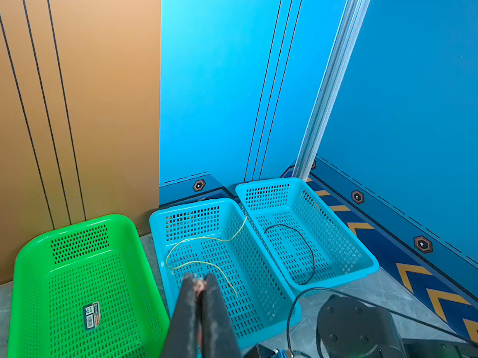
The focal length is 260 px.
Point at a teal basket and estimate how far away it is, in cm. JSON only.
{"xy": [281, 203], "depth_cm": 91.7}
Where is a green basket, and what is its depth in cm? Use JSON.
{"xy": [83, 265], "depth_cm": 67.1}
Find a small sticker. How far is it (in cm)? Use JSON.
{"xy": [91, 310], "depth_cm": 58.2}
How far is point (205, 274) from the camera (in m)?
0.684
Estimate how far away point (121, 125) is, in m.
0.605
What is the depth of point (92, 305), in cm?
59.0
